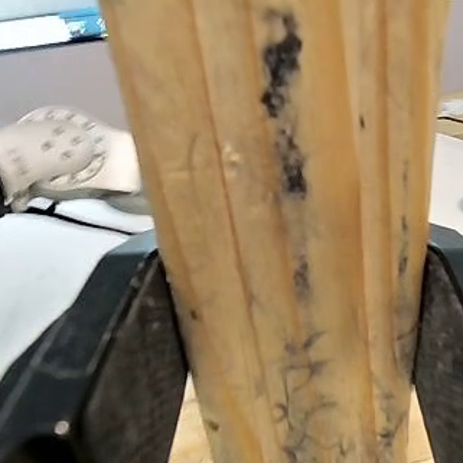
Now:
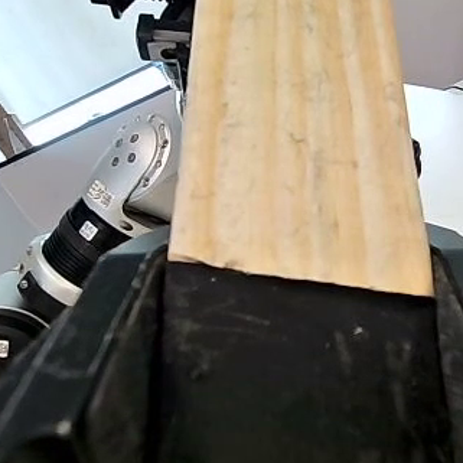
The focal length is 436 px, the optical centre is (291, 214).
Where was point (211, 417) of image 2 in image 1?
moved
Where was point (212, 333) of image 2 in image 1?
moved
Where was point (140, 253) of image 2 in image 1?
on the gripper
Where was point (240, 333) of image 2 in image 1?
moved
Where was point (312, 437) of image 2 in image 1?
moved
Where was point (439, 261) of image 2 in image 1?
on the gripper
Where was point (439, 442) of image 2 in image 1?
on the gripper
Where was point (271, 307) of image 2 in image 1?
moved
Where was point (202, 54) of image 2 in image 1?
moved
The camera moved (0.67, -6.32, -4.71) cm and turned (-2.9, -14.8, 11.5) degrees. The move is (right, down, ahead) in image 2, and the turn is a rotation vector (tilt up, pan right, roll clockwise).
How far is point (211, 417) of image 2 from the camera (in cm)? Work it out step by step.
Same point in image 1: it moved, so can't triangulate
Estimated depth ≈ 6.9 cm
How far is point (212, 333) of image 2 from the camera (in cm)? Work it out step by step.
Same point in image 1: it moved, so can't triangulate
Estimated depth ≈ 7.0 cm
